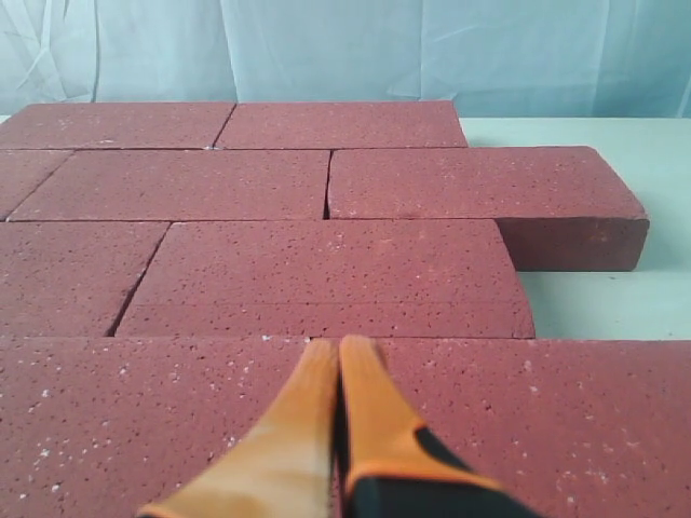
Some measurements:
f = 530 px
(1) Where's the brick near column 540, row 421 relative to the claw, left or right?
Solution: right
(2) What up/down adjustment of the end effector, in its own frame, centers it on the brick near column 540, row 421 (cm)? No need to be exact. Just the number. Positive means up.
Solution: -10
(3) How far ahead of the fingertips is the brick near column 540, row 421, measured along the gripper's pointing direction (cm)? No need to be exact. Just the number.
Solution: 10
